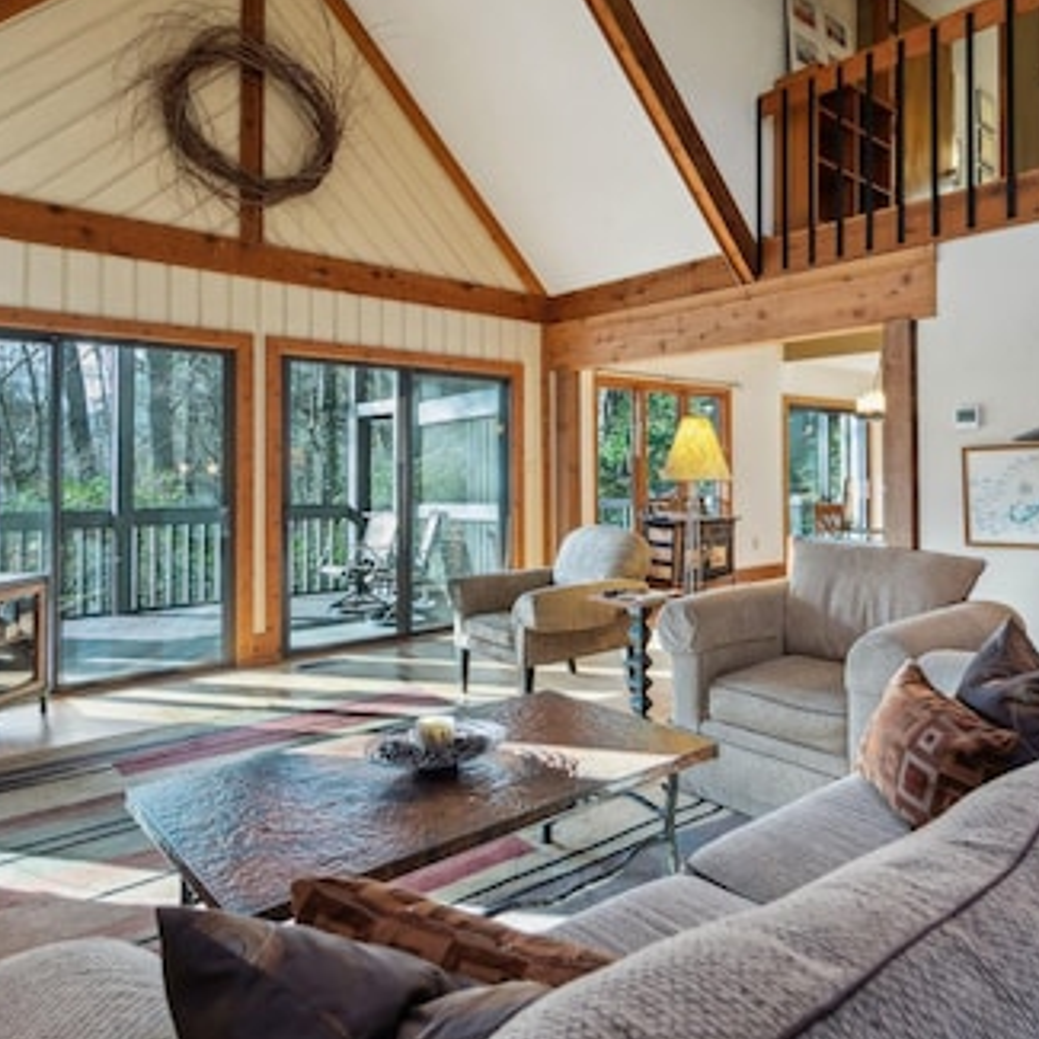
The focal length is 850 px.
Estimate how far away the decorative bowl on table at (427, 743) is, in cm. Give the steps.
Endpoints: (373, 746), (492, 746)
Real size ≈ 31.4 cm
Size in pixels = 492 − 373 = 119 px
Distance = focal length × real size / size in pixels = 850 × 31.4 / 119 = 224.3 cm
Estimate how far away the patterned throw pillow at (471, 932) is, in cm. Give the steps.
Endpoints: (292, 886), (578, 978)
Real size ≈ 32.8 cm
Size in pixels = √((578 − 292)² + (978 − 886)²) = 300 px
Distance = focal length × real size / size in pixels = 850 × 32.8 / 300 = 92.9 cm
